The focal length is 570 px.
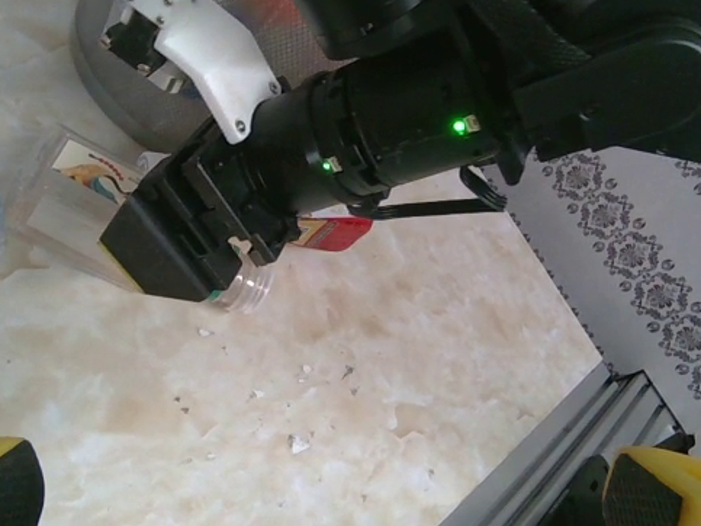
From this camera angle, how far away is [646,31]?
16.7 cm

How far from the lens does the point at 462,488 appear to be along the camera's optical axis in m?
0.451

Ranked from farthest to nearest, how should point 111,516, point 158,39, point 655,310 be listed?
point 655,310 > point 111,516 > point 158,39

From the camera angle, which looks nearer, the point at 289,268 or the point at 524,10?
the point at 524,10

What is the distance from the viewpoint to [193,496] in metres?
0.318

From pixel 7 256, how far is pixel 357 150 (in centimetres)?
22.5

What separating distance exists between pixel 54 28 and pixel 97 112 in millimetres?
82

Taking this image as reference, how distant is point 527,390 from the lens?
57.2 centimetres

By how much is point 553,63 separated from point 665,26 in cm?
3.0

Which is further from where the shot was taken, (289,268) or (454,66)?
(289,268)

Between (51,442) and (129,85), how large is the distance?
0.801ft

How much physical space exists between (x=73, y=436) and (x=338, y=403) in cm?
18.6

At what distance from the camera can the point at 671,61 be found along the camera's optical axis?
0.547ft

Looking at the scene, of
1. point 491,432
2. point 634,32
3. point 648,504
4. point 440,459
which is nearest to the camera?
point 648,504

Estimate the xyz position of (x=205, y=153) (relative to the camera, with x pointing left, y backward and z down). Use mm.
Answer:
(60, -234, -45)

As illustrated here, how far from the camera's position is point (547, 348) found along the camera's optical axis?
2.087 feet

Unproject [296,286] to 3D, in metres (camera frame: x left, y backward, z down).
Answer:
(0.043, -0.449, 0.019)

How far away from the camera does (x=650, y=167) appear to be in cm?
69.9

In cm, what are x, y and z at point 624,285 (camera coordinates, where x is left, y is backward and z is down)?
(-34.8, -74.3, 2.9)

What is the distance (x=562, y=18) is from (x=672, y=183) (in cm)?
59.5

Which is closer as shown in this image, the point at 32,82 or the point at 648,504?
the point at 648,504

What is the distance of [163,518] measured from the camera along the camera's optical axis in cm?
30.2

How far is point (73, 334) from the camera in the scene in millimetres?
321
